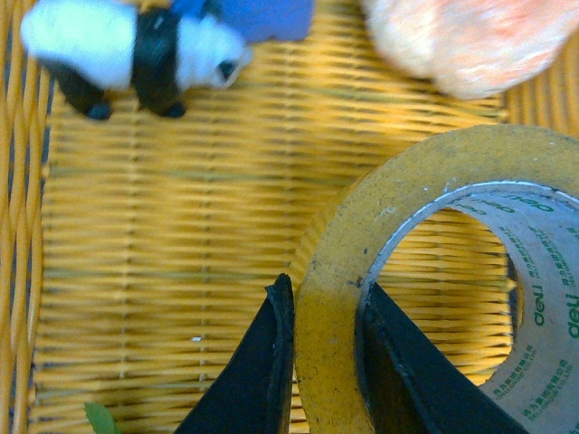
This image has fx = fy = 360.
Work out whether the panda toy near <137, 53> or the spot at pixel <23, 175> is the more distant one. Tell me briefly.
The spot at pixel <23, 175>, I'd say.
Say whether the spot at pixel <248, 337> sits closer to the lens than the spot at pixel <193, 169> does.
Yes
i need the depth for the tape near <434, 270>
Answer in a sentence.
I'd estimate 168 mm.
How far does the camera sit from the spot at pixel <88, 39>? Tell me briefly.
118 mm.
How much extra distance from the camera does the spot at pixel <273, 62> have compared with the spot at pixel <473, 207>? Tell me briefly.
35 mm, approximately.
What is the distance between the camera and the spot at pixel <188, 345>? Answer in a sentence.
I'd say 150 mm.
What distance separates the tape near <434, 270> from the spot at pixel <188, 345>? Tell me briefly.
About 115 mm apart.
